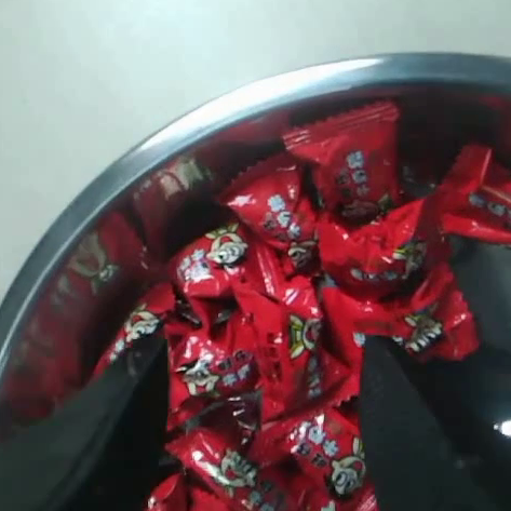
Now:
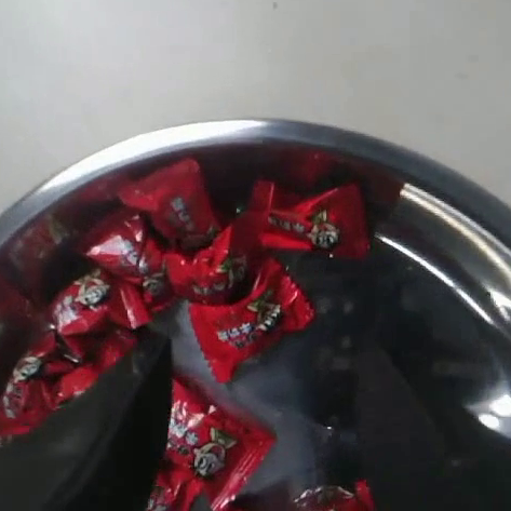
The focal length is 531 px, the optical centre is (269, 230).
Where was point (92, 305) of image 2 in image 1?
[227, 264]
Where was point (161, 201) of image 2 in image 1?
[335, 153]
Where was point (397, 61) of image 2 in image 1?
out of view
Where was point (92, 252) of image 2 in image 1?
[234, 202]
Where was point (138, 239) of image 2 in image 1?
[292, 196]
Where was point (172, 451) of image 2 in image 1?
[305, 459]
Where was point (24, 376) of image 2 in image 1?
[138, 334]
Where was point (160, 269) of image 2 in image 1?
[312, 237]
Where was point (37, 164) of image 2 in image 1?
[168, 83]
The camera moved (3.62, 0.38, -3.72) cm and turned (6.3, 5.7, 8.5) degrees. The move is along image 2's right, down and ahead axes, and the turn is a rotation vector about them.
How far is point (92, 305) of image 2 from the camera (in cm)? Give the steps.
Match in image 1: (227, 264)
Lens distortion: small
With the camera's turn undone = (227, 264) rotated by (-6.3, -5.7, -8.5) degrees = (182, 334)
Parallax in x = 182 - 92 = 90 px
Pixels from centre = 182 - 269 = -87 px
Depth = (focal length * move right - pixels from centre * move ahead) / parallax = (531 * 3.62 - (-87) * (-3.72)) / 90 = (1922.22 - 323.64) / 90 = 1598.58 / 90 = 17.8 cm
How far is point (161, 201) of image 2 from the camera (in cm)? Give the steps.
Match in image 1: (335, 153)
Lens distortion: small
With the camera's turn undone = (335, 153) rotated by (-6.3, -5.7, -8.5) degrees = (274, 207)
Parallax in x = 274 - 161 = 113 px
Pixels from centre = 274 - 269 = 5 px
Depth = (focal length * move right - pixels from centre * move ahead) / parallax = (531 * 3.62 - 5 * (-3.72)) / 113 = (1922.22 - (-18.6)) / 113 = 1940.82 / 113 = 17.2 cm
